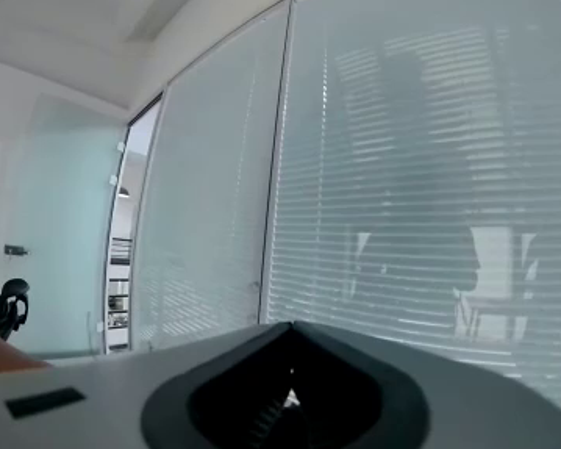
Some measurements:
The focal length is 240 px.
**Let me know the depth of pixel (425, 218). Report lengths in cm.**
45.4

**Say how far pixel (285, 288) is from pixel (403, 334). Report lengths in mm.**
337

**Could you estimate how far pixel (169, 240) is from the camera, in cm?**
112.7

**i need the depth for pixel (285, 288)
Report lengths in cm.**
66.8

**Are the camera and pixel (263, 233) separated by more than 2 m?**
Nope

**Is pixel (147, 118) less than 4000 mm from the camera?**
Yep

